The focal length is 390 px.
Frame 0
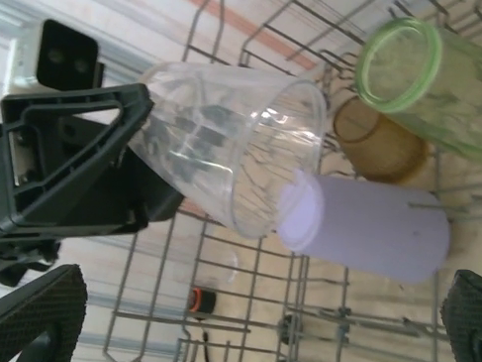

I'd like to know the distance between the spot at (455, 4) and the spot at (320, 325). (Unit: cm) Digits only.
41.7
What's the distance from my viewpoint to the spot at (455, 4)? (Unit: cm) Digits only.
43.5
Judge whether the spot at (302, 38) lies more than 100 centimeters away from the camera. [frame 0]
nope
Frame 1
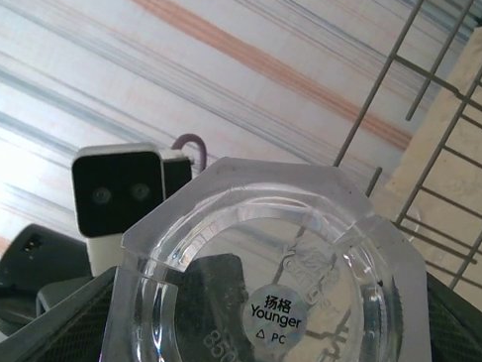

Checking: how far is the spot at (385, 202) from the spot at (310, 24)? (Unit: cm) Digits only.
34.5
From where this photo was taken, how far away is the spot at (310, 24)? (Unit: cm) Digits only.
67.9
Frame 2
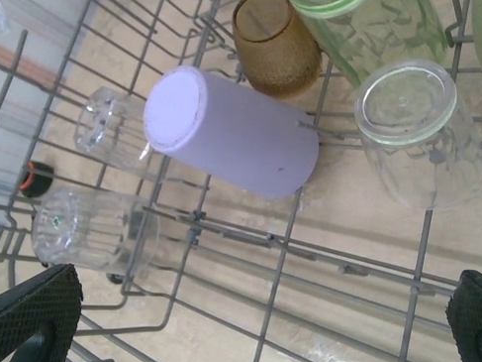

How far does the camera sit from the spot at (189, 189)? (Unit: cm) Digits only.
46.5
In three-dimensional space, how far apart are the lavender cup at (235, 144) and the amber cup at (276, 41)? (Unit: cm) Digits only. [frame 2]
9.0
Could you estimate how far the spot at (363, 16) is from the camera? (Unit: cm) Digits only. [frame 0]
57.9
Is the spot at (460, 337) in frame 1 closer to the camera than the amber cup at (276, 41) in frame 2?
yep
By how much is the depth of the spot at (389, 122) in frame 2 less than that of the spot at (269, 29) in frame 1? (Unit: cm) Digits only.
46.8
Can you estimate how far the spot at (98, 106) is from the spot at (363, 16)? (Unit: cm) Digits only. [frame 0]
52.1
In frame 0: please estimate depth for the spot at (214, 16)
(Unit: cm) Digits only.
67.5
